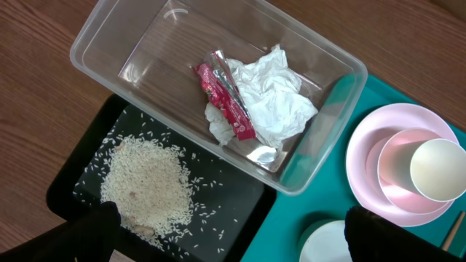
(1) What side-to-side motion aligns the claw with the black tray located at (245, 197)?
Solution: right 1.7 cm
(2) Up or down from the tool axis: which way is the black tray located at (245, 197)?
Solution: down
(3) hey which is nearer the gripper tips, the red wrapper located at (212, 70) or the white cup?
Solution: the red wrapper
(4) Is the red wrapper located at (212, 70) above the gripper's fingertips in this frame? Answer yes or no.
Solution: yes
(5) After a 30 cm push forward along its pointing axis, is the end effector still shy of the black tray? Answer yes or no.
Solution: no
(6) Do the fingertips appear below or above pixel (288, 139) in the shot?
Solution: below
